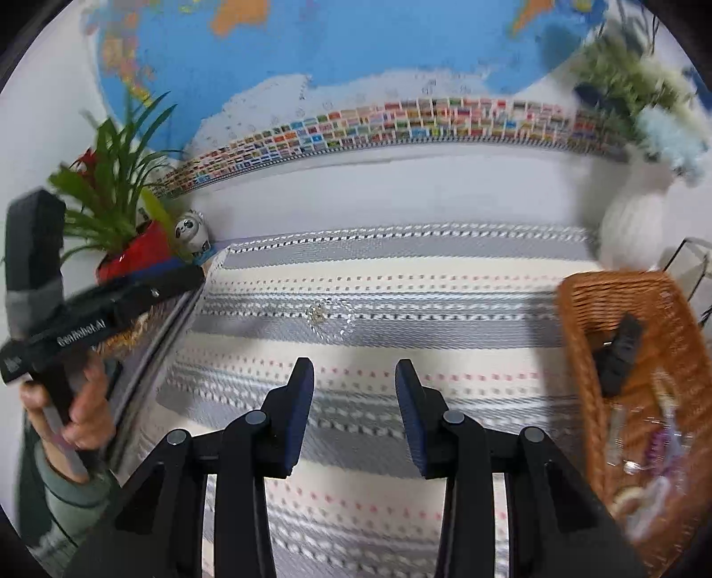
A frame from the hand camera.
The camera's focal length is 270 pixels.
Q1. Compute the depth of the spot at [178, 179] in camera coordinates. Report lengths in centimetres.
A1. approx. 42.6 cm

Q2. Range to the spot at [282, 467] (centimetres)?
A2. approx. 6.4 cm

Q3. farther from camera: the spot at [301, 259] than the spot at [321, 349]? Write 1 for yes and 0 for no.
A3. 1

Q4. Does the spot at [473, 81] sit beyond the 10 cm mark from the camera? Write 1 for yes and 0 for no.
A4. 1

Q5. Which is closer to where the photo was taken from, the spot at [464, 294] or the spot at [277, 309]?
A5. the spot at [464, 294]

Q6. Tell me the distance between the spot at [301, 259] and the spot at [464, 294]. Report lengths in centimetres.
A6. approx. 22.0 cm

